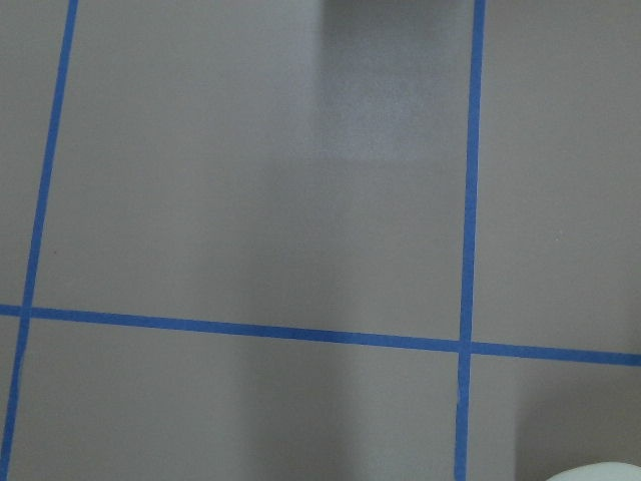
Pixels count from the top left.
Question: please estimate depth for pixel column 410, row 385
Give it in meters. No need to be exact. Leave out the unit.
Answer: 0.40

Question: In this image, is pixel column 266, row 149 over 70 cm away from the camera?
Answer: no

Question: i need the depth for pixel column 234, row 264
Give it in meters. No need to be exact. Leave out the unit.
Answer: 0.42

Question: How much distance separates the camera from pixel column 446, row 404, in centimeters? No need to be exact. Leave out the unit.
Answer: 39

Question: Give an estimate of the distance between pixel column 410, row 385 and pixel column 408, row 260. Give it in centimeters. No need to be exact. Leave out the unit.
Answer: 11

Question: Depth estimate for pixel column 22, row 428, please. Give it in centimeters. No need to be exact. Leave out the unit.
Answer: 42

